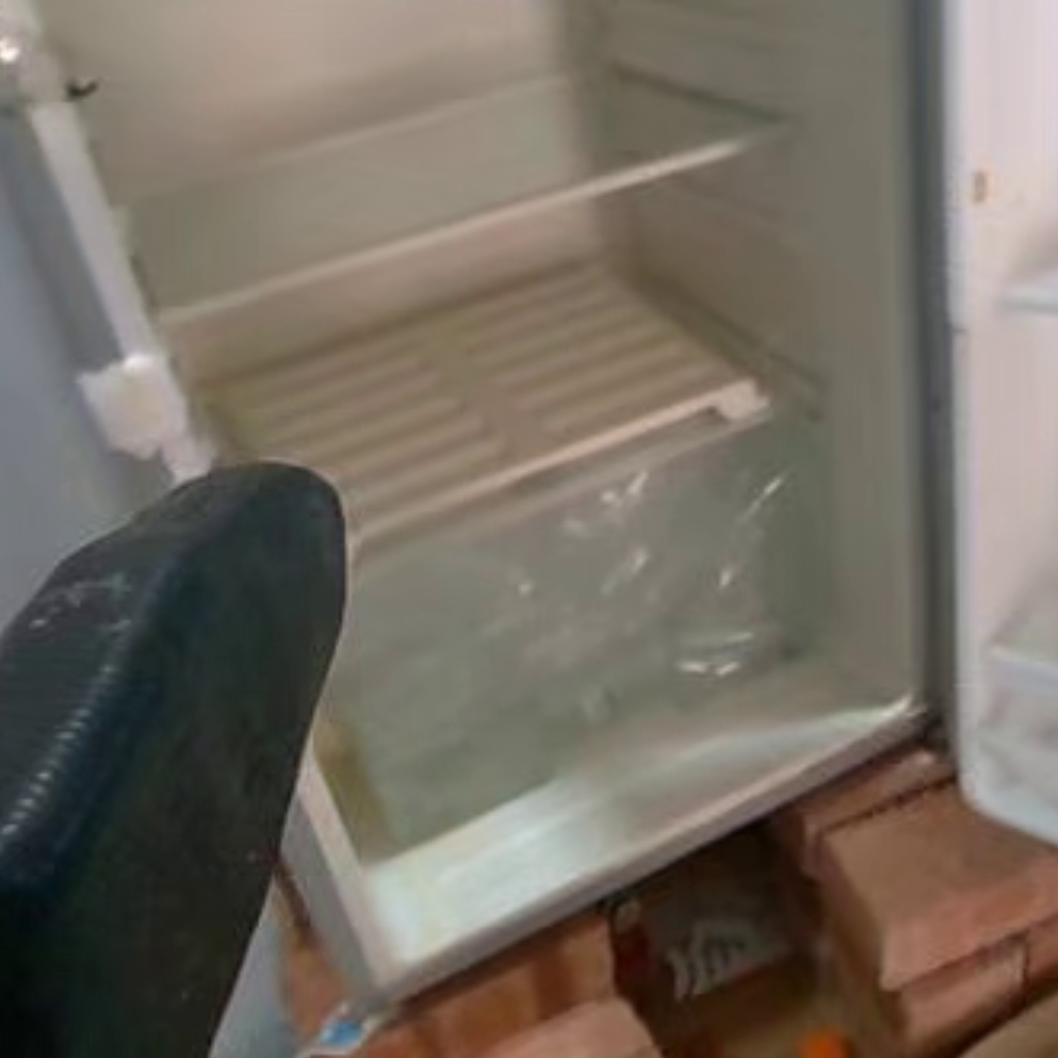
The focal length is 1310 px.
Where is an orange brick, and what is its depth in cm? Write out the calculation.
Position in the image: (934, 883)
Edge pixels: (933, 794), (998, 940)
Apparent span = √((998 - 933)² + (940 - 794)²) = 160 px
Physical span ≈ 10.0 cm
Distance from the camera = focal length × physical span / apparent span = 1310 × 10.0 / 160 = 81.9 cm
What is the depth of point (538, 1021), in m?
0.856
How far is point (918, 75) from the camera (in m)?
0.668
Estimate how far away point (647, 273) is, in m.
0.975
